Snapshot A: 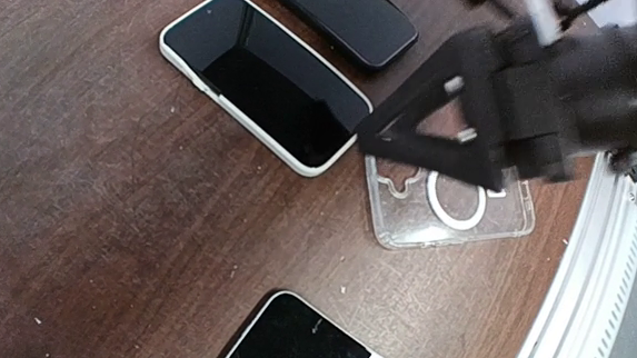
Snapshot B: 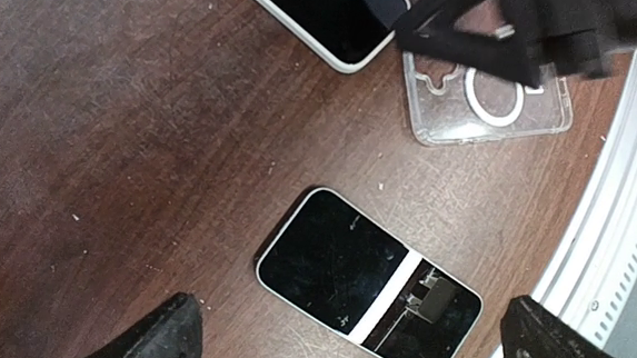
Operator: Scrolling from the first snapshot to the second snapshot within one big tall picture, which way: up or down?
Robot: Down
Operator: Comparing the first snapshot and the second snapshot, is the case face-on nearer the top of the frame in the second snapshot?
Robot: Yes
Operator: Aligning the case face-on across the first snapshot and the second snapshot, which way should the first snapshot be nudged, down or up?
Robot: Up
